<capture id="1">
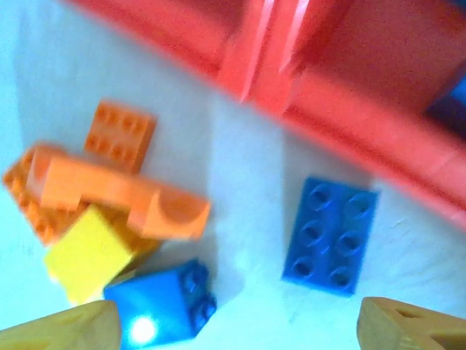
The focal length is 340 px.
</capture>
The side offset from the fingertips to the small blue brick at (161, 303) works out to 3.3 centimetres to the left.
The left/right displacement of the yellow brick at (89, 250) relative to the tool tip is 6.9 centimetres to the left.
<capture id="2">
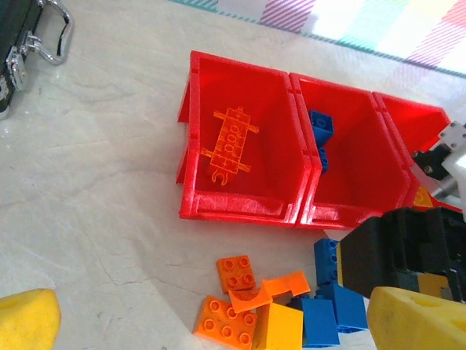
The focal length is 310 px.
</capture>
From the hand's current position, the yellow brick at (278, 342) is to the right.
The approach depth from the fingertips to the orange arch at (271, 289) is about 13.4 centimetres.
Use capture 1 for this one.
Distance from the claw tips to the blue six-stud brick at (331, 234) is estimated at 7.0 centimetres.
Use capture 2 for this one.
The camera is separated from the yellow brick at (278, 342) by 25.0 centimetres.
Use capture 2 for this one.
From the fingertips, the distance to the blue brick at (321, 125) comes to 34.8 centimetres.
